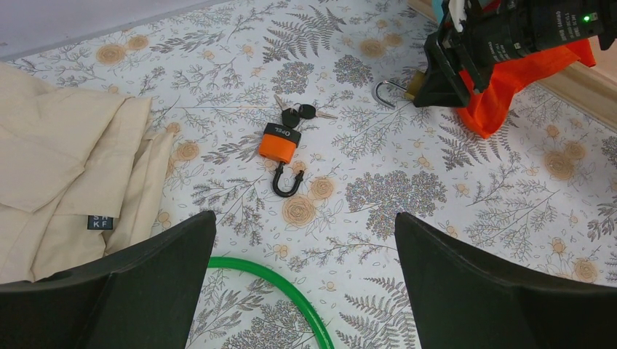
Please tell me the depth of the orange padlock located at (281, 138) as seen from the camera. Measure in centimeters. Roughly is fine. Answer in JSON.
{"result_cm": 39}
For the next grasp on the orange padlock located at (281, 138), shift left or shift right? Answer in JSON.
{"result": "left"}
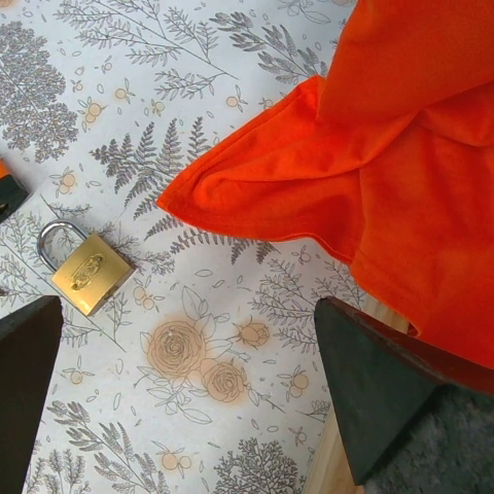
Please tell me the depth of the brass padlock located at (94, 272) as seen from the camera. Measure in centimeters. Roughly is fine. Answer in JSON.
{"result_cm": 32}
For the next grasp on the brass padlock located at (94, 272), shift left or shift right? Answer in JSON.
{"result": "left"}
